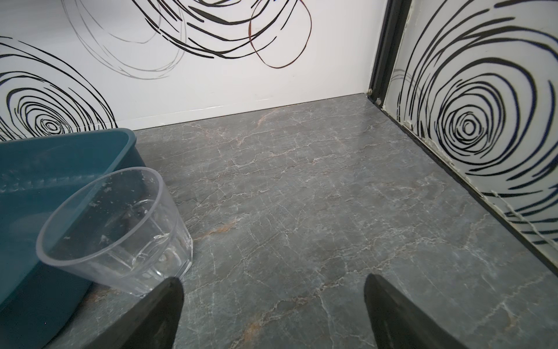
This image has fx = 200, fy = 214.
For this image, determine the depth of the spot at (262, 209).
1: 24.1 centimetres
2: 11.2 centimetres
3: 51.9 centimetres
4: 5.2 centimetres
1: 24.1 centimetres
What's the camera depth reading for the spot at (339, 174)?
1: 26.8 centimetres
2: 54.1 centimetres
3: 109.3 centimetres
1: 26.8 centimetres
What is the direct line distance between the spot at (375, 242) and the spot at (461, 172)?
1: 82.2 centimetres
2: 42.4 centimetres
3: 21.8 centimetres
3: 21.8 centimetres
For this photo, is the spot at (351, 34) or the spot at (375, 242) closer to the camera?
1: the spot at (375, 242)
2: the spot at (351, 34)
1: the spot at (375, 242)
Camera-to-spot at (461, 172) range?
1: 41.8 centimetres
2: 29.5 centimetres
3: 84.2 centimetres
4: 59.3 centimetres
2: 29.5 centimetres
I want to know how far the spot at (56, 158) is from the camera.
1: 15.9 centimetres
2: 29.4 centimetres
2: 29.4 centimetres
What is the distance between the camera and the spot at (94, 113)?
1: 84.6 centimetres
2: 44.8 centimetres
3: 23.7 centimetres
2: 44.8 centimetres
